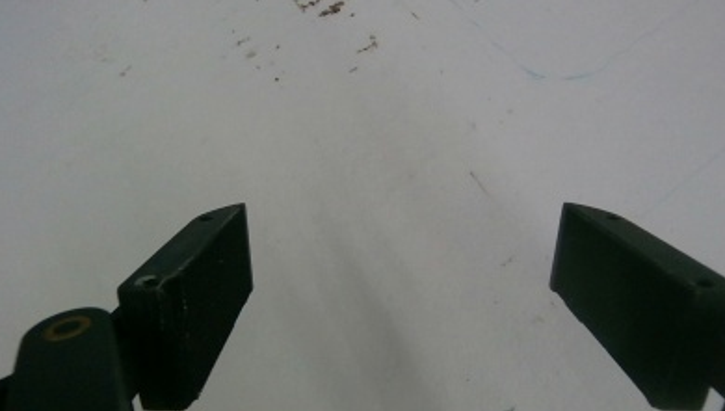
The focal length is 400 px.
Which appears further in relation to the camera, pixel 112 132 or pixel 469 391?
pixel 112 132

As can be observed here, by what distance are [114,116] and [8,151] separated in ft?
0.17

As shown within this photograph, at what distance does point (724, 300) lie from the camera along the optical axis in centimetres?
6.4

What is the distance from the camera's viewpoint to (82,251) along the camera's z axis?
0.18m

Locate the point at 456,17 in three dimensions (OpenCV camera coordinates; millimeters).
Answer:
(54, -107, 228)

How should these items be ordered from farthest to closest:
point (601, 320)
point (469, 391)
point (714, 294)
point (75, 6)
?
1. point (75, 6)
2. point (469, 391)
3. point (601, 320)
4. point (714, 294)

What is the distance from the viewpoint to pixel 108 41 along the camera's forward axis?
0.22m

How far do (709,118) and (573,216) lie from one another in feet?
0.60

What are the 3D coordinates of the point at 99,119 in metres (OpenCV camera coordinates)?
(-0.133, -0.043, 0.203)

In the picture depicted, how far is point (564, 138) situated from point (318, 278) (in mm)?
141

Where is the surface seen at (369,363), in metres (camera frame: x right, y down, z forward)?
(0.003, 0.066, 0.168)

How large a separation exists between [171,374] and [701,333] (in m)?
0.09

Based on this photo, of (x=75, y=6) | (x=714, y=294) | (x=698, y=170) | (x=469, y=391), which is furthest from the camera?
(x=75, y=6)

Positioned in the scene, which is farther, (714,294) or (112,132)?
(112,132)

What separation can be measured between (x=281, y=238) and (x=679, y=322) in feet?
0.49

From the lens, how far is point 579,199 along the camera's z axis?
193mm

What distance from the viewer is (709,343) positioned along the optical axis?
66 mm

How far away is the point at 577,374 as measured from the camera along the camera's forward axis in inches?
6.59

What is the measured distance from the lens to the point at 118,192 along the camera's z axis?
191 mm

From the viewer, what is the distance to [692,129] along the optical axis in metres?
0.21

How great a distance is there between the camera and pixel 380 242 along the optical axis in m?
0.18

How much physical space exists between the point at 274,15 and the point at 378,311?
0.17 m

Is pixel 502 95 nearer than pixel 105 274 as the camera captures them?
No
